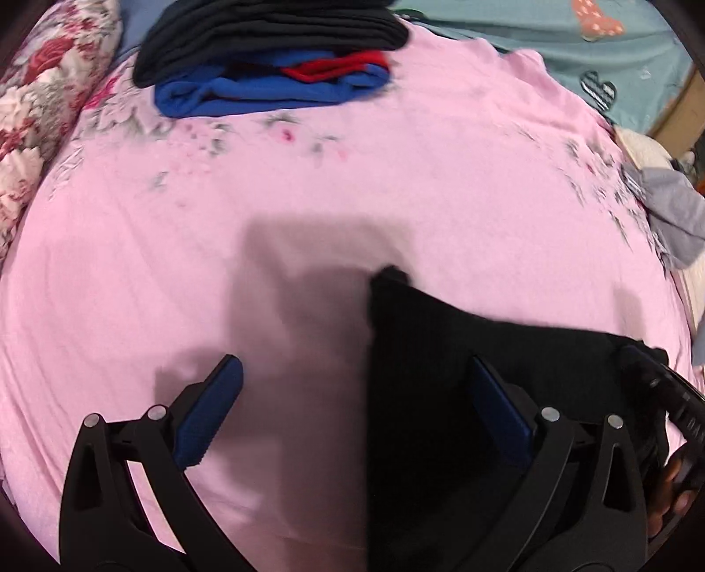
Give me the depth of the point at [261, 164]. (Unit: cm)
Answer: 15.1 cm
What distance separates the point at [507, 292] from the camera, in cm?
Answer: 14.9 cm
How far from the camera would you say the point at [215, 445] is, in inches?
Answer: 3.8 in
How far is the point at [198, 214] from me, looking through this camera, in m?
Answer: 0.134 m
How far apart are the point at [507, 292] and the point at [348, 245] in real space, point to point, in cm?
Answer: 10.1 cm
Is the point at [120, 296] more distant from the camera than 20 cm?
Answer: no
